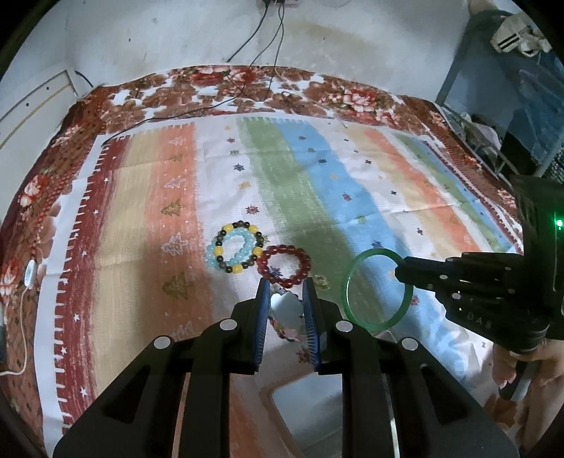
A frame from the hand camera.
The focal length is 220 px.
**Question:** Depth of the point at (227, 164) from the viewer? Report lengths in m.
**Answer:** The depth is 0.414 metres.

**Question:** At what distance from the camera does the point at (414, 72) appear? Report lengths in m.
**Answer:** 0.860 metres from the camera.

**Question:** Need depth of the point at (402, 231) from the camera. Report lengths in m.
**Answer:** It's roughly 0.391 metres from the lens.

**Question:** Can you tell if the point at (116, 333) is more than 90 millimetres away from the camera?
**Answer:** yes

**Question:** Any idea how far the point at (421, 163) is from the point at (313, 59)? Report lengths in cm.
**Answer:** 68.9 centimetres or so.

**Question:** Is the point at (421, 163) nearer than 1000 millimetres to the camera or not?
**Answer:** yes

